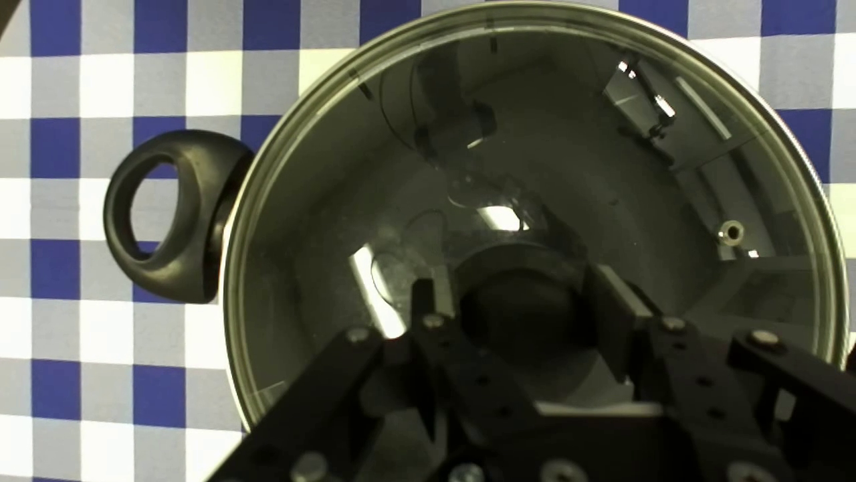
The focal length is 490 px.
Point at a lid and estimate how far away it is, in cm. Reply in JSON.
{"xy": [527, 124], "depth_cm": 21.2}
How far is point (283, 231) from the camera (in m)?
0.22
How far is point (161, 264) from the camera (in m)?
0.23
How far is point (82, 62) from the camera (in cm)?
35.6
